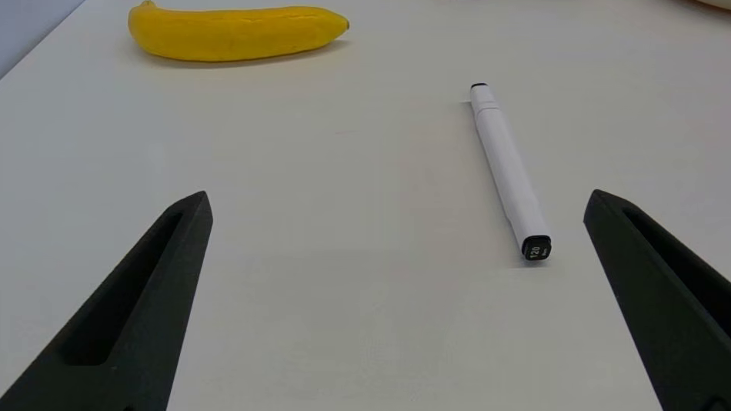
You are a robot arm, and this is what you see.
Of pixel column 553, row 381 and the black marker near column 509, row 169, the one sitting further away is the black marker near column 509, row 169.
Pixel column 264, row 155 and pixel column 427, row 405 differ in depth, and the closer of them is pixel column 427, row 405.
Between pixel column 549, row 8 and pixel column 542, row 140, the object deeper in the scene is pixel column 549, row 8.
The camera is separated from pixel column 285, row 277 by 228 millimetres.
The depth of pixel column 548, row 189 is 270 millimetres.
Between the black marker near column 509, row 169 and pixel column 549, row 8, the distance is 282 millimetres.
